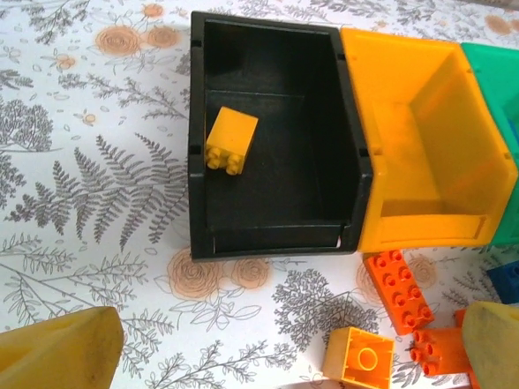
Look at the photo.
Question: In this wrist-cam shot, is the yellow bin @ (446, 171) right of the fingers?
1: No
2: Yes
Answer: 2

Question: The yellow-orange lego @ (228, 143): how far in front of the fingers, along the direction the hand points?
1: 0.188 m
2: 0.115 m
Answer: 1

Question: Lateral offset, tool tip to the black container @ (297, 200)?
Answer: Right by 0.007 m

Question: From the fingertips, how far forward (along the gripper axis) is the black container?
1: 0.093 m
2: 0.194 m
Answer: 2

Question: Tell me the sideways distance I'd have to cover to line up with the yellow-orange lego @ (228, 143).
1: right by 0.047 m
2: left by 0.047 m
Answer: 2

